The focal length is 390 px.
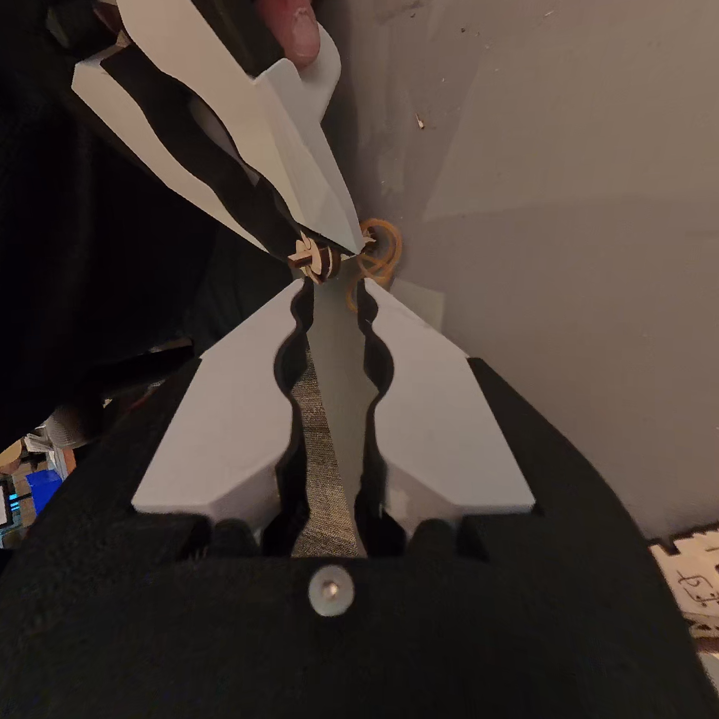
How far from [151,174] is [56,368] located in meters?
0.160

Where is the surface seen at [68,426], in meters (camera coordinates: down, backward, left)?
(0.057, -0.338, 0.257)

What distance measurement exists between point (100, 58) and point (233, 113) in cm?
5.3

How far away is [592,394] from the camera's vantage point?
120 mm

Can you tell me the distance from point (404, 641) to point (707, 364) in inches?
3.93

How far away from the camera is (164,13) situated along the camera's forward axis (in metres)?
0.084

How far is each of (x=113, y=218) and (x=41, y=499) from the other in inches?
78.57

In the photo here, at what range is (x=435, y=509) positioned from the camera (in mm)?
69

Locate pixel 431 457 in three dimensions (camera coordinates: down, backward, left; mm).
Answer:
(17, -74, -13)

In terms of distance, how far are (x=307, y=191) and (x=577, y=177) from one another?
77mm

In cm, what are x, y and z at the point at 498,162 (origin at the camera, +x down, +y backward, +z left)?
(-6.3, -12.1, -4.4)

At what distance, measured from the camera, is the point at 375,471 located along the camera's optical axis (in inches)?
3.11

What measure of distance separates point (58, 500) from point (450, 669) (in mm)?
62

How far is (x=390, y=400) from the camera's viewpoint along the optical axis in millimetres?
85

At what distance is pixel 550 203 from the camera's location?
11.4 cm

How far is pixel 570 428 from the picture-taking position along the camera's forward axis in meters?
0.127

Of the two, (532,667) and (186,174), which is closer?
(532,667)

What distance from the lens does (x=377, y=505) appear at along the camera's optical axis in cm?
18.9

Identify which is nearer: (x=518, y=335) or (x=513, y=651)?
(x=513, y=651)

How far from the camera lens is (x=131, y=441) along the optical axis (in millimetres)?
73
